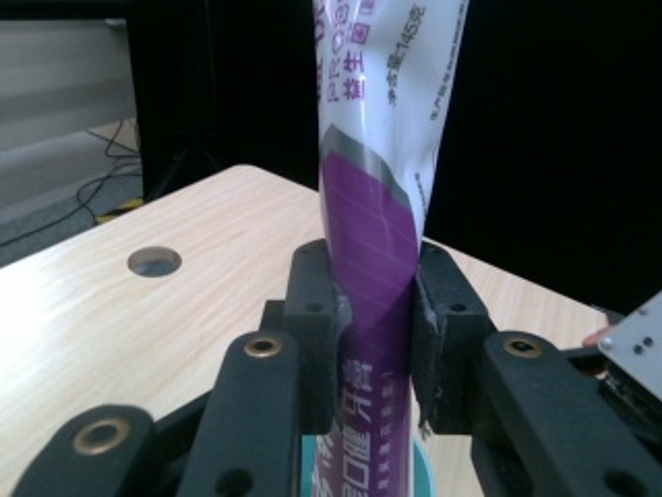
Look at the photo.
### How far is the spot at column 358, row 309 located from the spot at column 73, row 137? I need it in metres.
Around 2.102 metres.

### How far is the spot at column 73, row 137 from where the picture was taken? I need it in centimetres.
183.4 centimetres from the camera.

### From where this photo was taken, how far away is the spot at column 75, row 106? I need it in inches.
57.5 inches.

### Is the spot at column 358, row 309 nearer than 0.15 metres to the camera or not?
yes

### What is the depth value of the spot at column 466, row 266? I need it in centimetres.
Approximately 53.2 centimetres.

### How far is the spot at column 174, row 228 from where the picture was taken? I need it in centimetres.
Maybe 47.7 centimetres.

